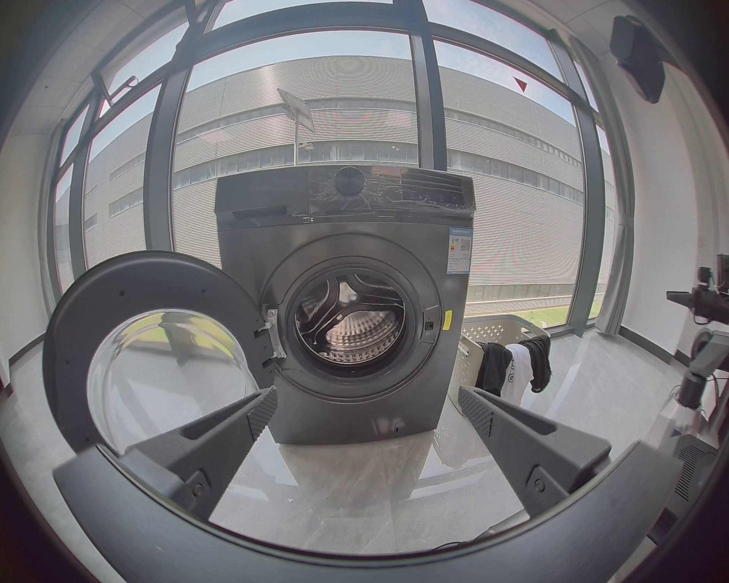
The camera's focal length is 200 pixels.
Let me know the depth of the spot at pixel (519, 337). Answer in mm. 765
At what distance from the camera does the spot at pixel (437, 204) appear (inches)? 15.5
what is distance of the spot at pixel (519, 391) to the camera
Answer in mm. 540
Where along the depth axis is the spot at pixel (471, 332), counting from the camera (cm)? 81.8
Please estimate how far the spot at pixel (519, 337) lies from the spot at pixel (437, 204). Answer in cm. 79.5
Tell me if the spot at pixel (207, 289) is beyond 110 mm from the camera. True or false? true
